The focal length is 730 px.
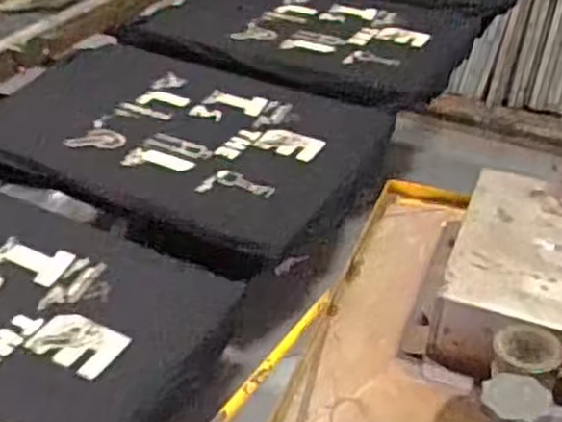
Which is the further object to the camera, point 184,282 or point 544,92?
point 544,92

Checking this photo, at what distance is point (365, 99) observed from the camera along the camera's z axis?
1.16 m

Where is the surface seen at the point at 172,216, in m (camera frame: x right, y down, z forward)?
(-0.142, 0.007, 0.953)

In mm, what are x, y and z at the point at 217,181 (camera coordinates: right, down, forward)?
(-87, -41, 1007)

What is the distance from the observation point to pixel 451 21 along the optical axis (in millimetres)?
1634

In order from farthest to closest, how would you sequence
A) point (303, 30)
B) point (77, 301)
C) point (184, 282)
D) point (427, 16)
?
point (427, 16)
point (303, 30)
point (184, 282)
point (77, 301)

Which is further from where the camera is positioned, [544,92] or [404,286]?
[544,92]

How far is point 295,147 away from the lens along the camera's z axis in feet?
3.53

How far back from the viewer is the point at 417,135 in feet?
9.47

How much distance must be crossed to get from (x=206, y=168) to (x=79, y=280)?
0.27 m

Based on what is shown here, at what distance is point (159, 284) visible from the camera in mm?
908

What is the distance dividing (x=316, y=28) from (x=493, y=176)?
0.81 m

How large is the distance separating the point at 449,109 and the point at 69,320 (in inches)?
87.36

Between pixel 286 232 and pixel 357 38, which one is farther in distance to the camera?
pixel 357 38

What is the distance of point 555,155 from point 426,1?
1.21 meters

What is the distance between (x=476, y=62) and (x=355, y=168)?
5.497ft

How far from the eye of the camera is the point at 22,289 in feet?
2.69

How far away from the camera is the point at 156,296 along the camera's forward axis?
905 millimetres

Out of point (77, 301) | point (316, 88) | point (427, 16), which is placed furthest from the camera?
point (427, 16)

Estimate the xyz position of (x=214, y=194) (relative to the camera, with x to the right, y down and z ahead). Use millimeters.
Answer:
(-91, -23, 990)

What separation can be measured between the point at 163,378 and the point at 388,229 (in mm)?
325

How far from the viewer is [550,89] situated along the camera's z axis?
256.5 cm

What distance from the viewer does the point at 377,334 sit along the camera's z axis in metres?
0.66
